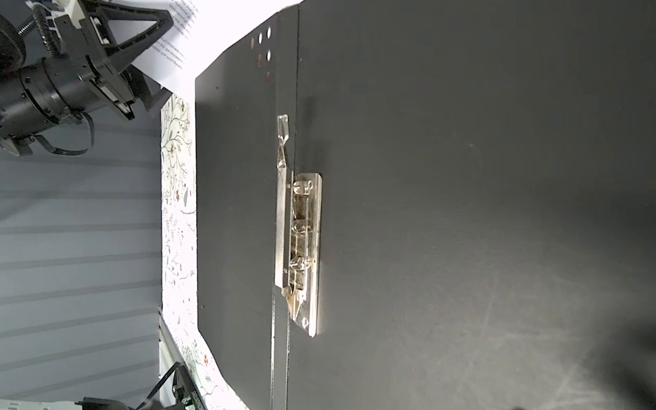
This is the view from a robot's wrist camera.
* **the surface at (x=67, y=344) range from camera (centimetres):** 64.2
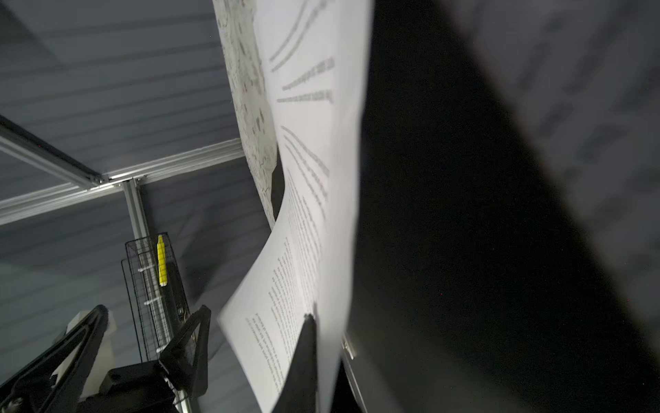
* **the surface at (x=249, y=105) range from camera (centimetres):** 34.3
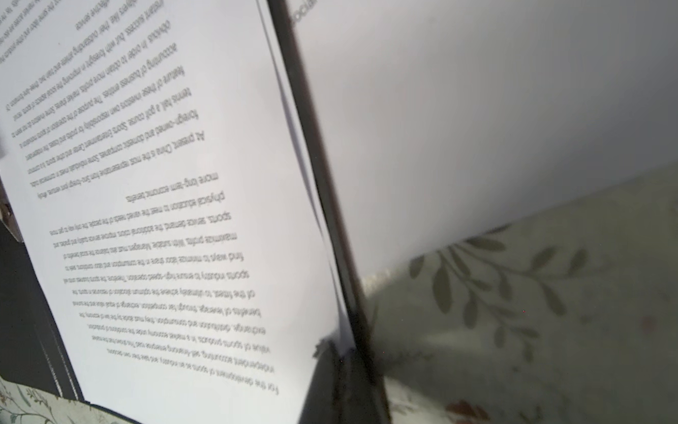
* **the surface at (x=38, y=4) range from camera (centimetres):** 13.2
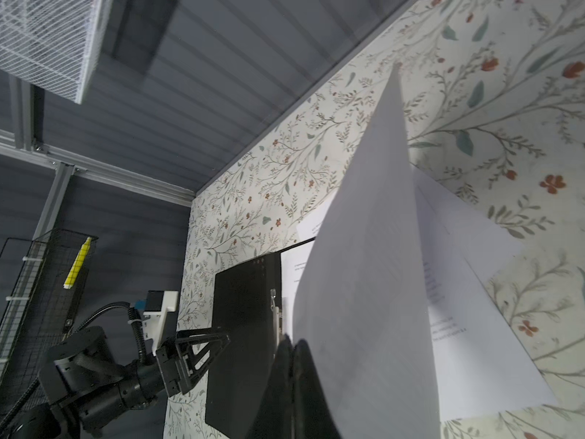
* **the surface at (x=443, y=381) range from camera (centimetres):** 25.3
